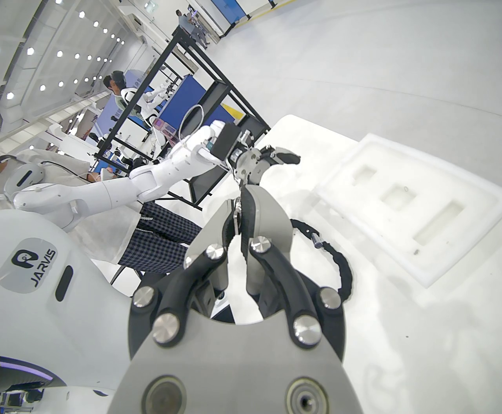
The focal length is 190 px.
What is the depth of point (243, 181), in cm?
41.7
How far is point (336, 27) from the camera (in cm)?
190.8
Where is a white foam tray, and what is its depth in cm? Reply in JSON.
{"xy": [426, 210], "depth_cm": 32.8}
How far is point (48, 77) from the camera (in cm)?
427.1
